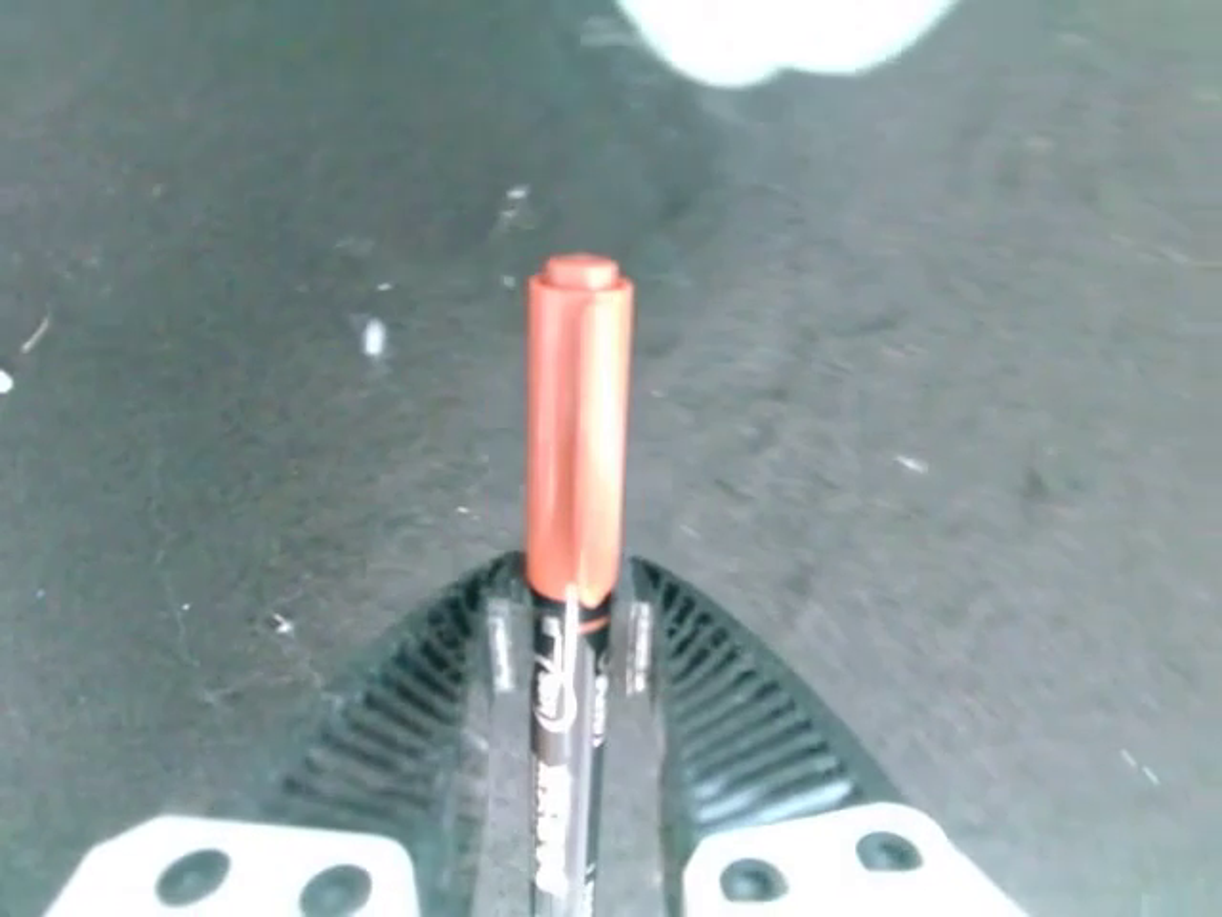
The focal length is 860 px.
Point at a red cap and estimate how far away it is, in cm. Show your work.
Position in the image: (579, 423)
Edges: (577, 598), (581, 254)
Apparent size = √((581 − 577)² + (598 − 254)²) = 344 px
Real size ≈ 4.9 cm
Depth = focal length × real size ÷ apparent size = 860 × 4.9 ÷ 344 = 12.2 cm
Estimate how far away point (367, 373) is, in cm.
16.8
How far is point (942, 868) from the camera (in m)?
0.079
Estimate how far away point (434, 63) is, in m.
0.155
